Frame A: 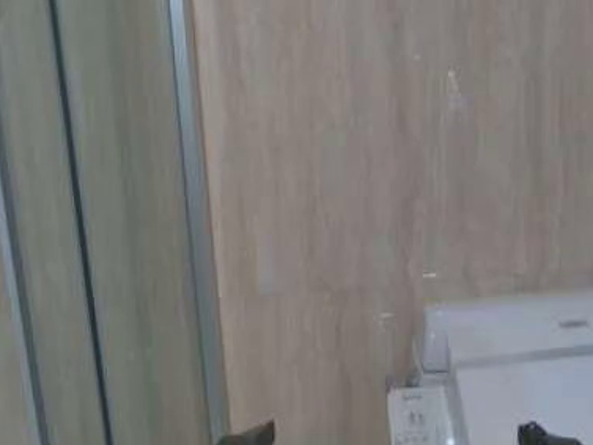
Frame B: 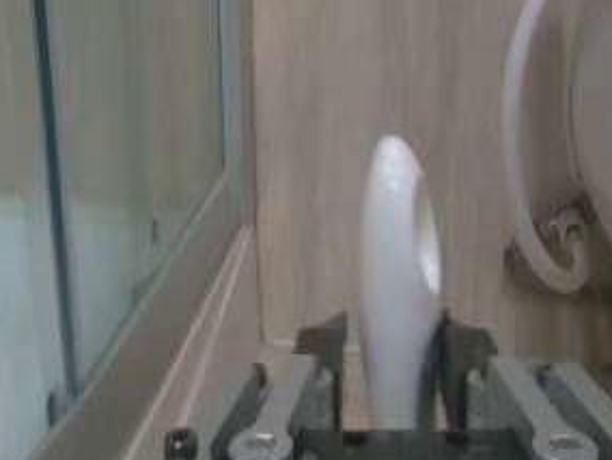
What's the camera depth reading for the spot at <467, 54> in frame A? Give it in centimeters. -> 92.1
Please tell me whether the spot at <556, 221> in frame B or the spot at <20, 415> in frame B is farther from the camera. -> spot at <556, 221> in frame B
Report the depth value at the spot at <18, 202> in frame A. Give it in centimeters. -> 47.4
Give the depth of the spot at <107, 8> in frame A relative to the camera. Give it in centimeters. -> 71.7
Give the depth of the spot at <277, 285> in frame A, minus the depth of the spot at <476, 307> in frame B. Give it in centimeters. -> 16.2
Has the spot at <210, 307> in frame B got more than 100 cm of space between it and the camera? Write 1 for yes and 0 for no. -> 0
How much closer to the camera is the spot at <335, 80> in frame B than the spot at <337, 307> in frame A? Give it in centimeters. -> 20.5
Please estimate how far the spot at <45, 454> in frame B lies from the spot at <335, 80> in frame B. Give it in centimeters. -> 39.8
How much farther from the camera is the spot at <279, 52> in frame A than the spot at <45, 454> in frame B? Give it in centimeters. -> 44.0
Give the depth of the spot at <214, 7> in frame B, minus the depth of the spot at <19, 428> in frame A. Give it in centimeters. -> -27.7
